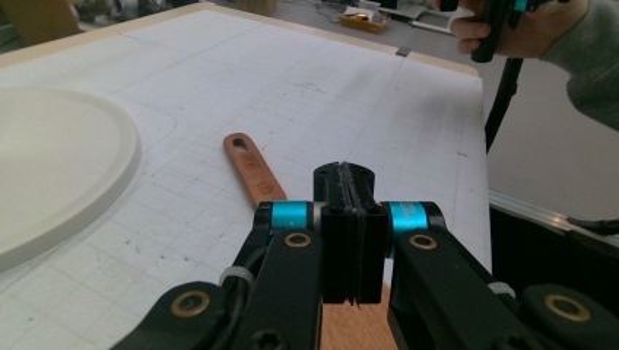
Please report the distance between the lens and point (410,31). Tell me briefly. The scene depth at point (410,31) is 113.9 in.
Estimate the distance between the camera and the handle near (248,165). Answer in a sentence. The estimated depth of the handle near (248,165) from the camera is 9.8 in.
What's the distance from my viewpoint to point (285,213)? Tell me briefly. Point (285,213) sits 3.0 in from the camera.
